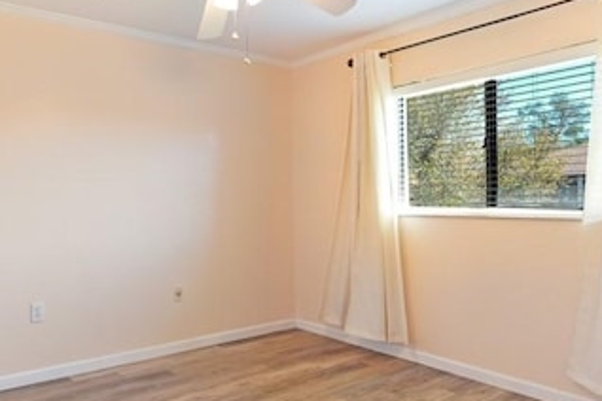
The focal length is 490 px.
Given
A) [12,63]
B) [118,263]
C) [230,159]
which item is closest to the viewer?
[12,63]

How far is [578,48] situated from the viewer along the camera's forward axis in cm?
296

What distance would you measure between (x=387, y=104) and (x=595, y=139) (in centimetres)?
126

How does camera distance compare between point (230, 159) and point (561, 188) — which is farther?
point (230, 159)

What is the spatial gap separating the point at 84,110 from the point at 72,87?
6.3 inches

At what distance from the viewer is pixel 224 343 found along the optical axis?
3.78 m

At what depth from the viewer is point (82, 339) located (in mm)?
2975

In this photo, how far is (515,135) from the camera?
325 cm

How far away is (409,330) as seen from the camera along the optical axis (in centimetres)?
363

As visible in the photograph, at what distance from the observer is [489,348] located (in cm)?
330

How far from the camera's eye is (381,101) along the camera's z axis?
366 cm

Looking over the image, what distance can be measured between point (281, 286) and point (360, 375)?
119 cm

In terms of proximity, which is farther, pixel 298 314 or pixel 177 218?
pixel 298 314

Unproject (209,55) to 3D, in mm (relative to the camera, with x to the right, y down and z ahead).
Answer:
(-742, -1124, 3719)

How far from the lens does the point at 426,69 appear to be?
3530 mm

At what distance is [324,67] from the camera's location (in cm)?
413

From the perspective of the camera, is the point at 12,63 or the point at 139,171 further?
the point at 139,171

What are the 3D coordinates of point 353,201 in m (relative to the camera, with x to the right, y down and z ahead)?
(0.33, 0.01, 3.80)

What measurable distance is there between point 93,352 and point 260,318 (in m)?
1.47

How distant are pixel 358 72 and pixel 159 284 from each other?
2127 millimetres

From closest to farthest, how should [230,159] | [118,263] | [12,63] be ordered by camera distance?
[12,63] < [118,263] < [230,159]

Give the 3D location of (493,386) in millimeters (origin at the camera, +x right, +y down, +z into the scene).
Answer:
(1079, 1110, 3233)

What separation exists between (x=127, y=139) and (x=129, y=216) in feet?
1.78
